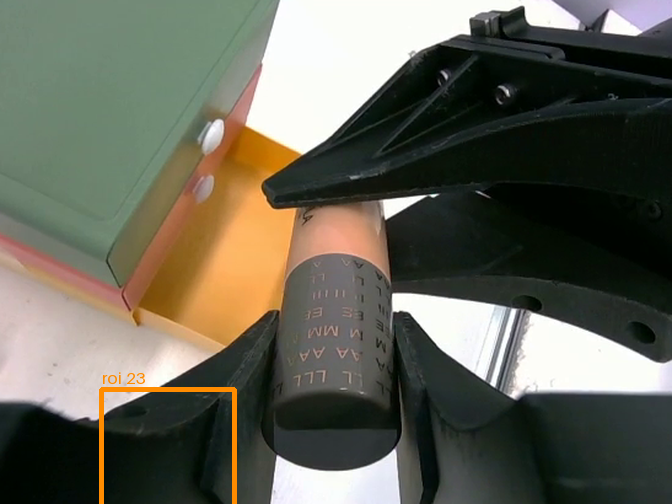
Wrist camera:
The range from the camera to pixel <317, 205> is 15 centimetres.
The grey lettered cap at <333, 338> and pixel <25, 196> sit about 16 centimetres from each other.
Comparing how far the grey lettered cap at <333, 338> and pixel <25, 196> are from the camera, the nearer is the grey lettered cap at <333, 338>.
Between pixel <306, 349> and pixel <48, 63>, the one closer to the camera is pixel <306, 349>.
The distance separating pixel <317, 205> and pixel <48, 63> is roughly 16 centimetres.
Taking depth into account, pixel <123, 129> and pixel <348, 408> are 18 centimetres apart.
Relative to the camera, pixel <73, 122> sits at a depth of 22 centimetres.
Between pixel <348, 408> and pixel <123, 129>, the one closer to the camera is pixel <348, 408>.
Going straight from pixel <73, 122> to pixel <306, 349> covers 17 centimetres.
